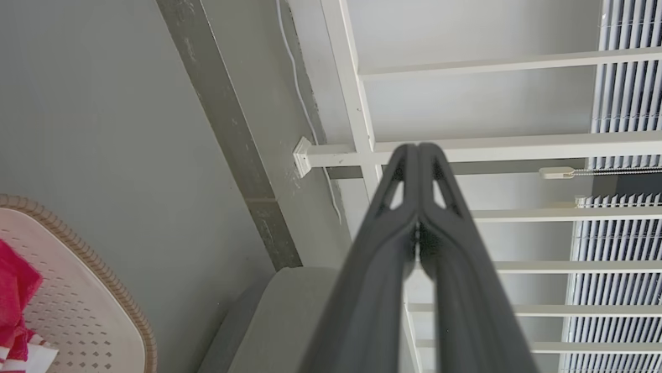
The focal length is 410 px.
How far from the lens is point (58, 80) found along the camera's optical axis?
1.751 ft

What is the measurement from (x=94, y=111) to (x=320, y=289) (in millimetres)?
443

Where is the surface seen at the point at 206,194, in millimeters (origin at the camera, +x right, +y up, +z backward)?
(-221, -12, -801)

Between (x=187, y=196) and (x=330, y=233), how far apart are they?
51.1cm

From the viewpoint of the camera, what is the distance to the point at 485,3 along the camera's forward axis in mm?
886

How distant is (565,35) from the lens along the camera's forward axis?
0.880 metres

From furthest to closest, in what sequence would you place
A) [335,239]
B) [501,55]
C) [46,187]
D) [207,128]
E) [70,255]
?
1. [335,239]
2. [501,55]
3. [207,128]
4. [46,187]
5. [70,255]

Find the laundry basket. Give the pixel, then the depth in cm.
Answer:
(92, 323), 48.1 cm

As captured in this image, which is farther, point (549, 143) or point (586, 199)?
point (586, 199)

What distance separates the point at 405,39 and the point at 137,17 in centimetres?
60.8

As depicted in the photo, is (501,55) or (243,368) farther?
(501,55)

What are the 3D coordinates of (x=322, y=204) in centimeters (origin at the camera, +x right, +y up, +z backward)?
(-1.9, -4.7, -114.5)

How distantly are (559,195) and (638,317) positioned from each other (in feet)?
1.728

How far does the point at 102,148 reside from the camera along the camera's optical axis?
59.7cm

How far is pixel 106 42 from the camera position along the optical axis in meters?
0.593

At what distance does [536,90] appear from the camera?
98.7 centimetres

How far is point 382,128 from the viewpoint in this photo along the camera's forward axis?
118.3cm

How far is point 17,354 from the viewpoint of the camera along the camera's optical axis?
41.8cm
